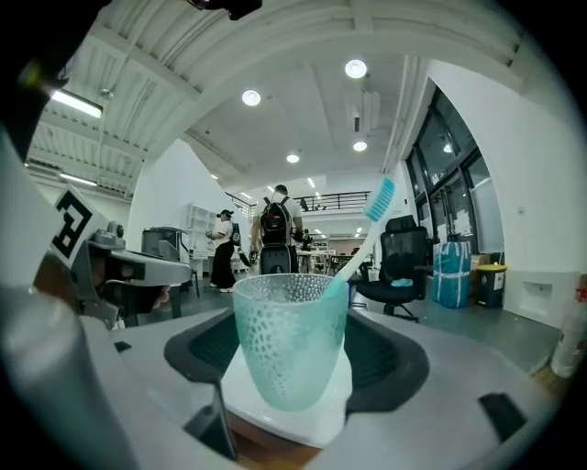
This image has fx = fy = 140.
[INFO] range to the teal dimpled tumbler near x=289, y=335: 6 centimetres
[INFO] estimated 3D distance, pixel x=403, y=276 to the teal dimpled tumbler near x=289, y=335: 150 centimetres
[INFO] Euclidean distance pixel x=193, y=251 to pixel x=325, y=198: 553 centimetres
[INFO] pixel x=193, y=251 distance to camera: 266 centimetres
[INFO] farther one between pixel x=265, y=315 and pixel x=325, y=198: Pixel x=325, y=198
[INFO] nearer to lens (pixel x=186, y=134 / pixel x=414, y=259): Pixel x=414, y=259
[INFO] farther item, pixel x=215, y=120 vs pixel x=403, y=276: Pixel x=215, y=120
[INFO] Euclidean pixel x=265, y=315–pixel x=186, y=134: 725 centimetres
